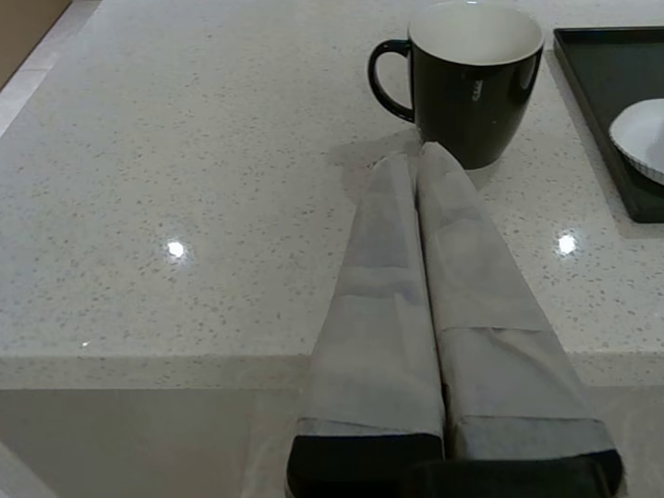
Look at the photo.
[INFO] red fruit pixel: not found
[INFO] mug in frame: true
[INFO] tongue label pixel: tongue label not found
